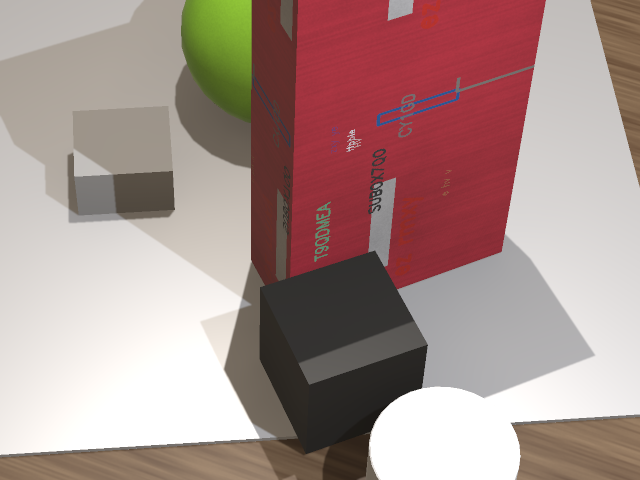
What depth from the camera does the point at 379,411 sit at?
0.621 meters

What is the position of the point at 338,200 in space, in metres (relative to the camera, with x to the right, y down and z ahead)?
(0.006, -0.013, 0.609)

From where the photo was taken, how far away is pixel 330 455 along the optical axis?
0.625 metres

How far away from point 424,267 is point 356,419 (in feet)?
0.239

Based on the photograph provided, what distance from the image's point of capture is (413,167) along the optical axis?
61.4 centimetres

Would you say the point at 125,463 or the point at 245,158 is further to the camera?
the point at 245,158

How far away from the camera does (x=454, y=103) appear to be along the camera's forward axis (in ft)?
1.959

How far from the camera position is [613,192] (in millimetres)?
700

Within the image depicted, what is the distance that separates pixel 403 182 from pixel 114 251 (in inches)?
4.78

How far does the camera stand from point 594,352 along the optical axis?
0.653m

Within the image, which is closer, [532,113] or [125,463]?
[125,463]

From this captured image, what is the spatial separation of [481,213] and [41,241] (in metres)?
0.164

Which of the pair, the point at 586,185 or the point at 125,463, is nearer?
the point at 125,463

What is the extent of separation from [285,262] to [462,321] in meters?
0.074

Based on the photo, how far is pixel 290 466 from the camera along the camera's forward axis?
2.039 ft

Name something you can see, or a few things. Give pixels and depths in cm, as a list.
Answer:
- block (123, 160): 67.3 cm

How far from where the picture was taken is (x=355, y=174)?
0.603 m

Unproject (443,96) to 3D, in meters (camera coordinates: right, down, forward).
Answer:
(0.040, -0.047, 0.592)
